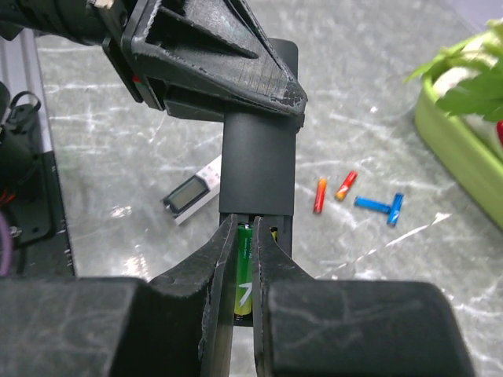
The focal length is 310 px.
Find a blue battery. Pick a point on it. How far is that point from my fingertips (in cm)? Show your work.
Where the fingertips would meet: pixel (246, 225), depth ≈ 14.9 cm
Blue battery: pixel (360, 202), depth ≈ 37.5 cm
Forward = object depth − fingertip depth = 37.5 − 14.9 = 22.6 cm
Right of the fingertips ≈ 13.0 cm
Down from the fingertips ≈ 0.0 cm
Total distance = √(forward² + right² + down²) = √(22.6² + 13.0² + 0.0²) = 26.1 cm
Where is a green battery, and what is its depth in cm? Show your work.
Location: (245, 232)
Edge pixels: (243, 225), (243, 315)
Apparent span = 315 − 225 = 90 px
Actual span ≈ 3.9 cm
Depth = focal length × actual span ÷ apparent span = 310 × 3.9 ÷ 90 = 13.4 cm
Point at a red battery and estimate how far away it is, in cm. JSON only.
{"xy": [322, 184], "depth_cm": 38.2}
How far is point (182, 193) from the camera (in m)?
0.347
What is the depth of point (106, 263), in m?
0.333
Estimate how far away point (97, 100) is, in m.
0.433
